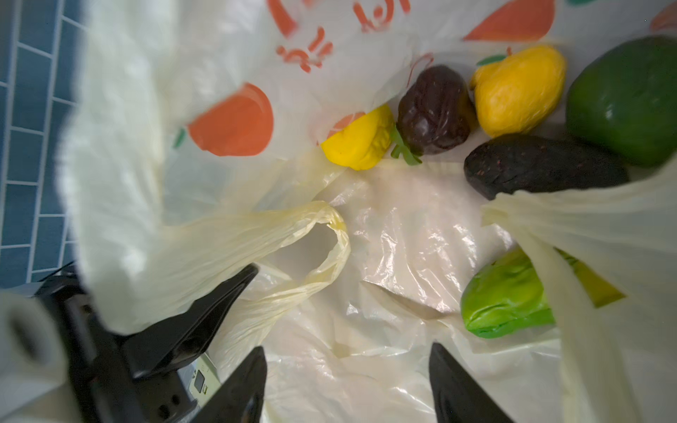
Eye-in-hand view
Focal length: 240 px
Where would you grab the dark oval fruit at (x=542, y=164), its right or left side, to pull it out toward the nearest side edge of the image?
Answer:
right
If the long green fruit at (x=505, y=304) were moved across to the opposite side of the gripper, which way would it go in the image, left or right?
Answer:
left
